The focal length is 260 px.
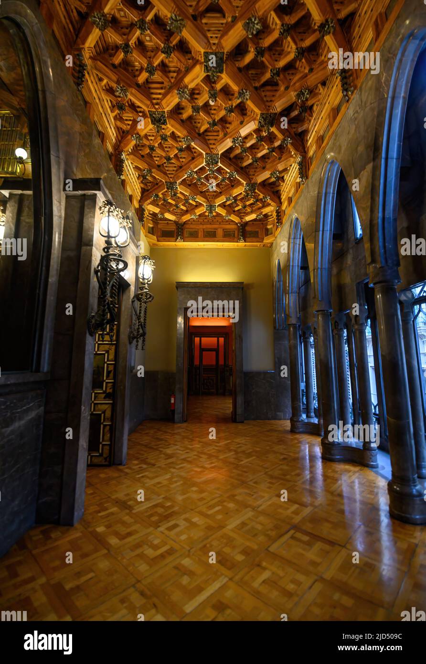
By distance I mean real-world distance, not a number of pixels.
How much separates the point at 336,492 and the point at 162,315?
21.5ft

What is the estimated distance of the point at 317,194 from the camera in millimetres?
4844

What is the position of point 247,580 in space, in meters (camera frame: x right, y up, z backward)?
(0.25, -1.81, -1.90)

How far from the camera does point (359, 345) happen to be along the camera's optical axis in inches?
188

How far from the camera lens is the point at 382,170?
9.96 ft

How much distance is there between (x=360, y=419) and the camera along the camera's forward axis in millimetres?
5281

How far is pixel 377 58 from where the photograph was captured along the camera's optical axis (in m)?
3.01

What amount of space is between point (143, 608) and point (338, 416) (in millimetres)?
4765

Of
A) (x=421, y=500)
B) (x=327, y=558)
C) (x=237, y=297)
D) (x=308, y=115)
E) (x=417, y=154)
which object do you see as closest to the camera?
(x=327, y=558)

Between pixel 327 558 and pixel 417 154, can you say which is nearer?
pixel 327 558

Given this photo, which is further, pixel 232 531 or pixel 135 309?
pixel 135 309

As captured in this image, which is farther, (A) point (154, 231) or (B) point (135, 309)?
(A) point (154, 231)

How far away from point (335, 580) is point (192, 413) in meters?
7.14

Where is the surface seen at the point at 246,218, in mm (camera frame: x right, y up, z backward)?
(1064, 3636, -8352)

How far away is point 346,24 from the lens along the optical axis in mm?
3477

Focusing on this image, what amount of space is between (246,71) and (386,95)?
2524 millimetres

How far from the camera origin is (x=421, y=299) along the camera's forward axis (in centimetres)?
373

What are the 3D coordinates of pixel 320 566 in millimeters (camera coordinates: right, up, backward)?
(841, -1841, -2043)

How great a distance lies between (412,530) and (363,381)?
2.38m

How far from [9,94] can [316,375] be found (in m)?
7.39

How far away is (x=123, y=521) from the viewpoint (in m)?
2.67

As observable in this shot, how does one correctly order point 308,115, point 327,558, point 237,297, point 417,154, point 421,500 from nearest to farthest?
point 327,558
point 421,500
point 417,154
point 308,115
point 237,297

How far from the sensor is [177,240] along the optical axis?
8.63 metres
